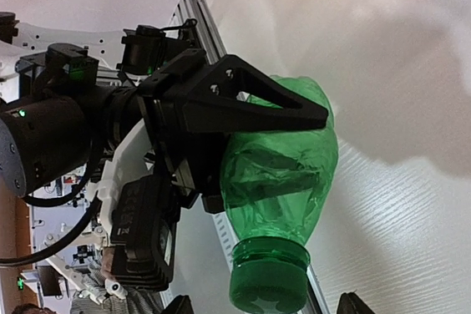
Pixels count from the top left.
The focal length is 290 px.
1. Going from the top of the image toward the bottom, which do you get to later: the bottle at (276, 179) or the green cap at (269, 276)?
the green cap
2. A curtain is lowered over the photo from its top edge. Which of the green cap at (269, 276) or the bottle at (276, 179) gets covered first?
the bottle
